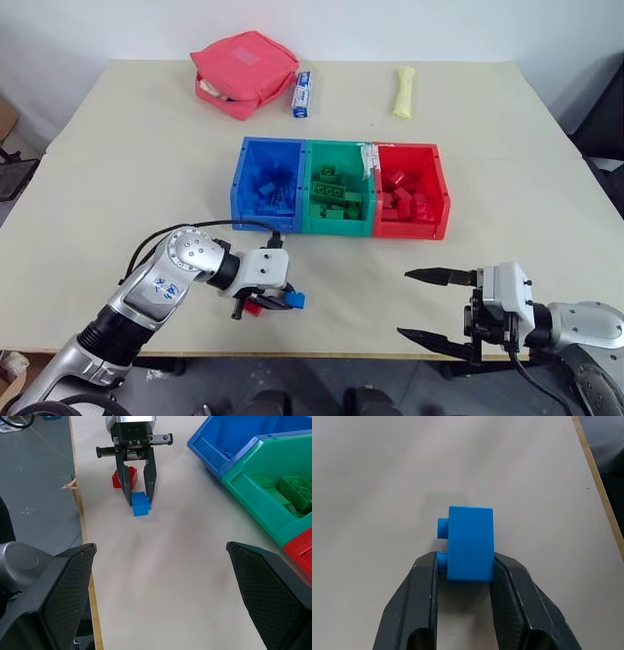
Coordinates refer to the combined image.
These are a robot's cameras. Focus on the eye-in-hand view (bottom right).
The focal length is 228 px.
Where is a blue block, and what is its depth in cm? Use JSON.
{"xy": [470, 543], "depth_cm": 8.8}
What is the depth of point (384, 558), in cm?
11.2
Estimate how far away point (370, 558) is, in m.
0.111
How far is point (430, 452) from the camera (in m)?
0.132
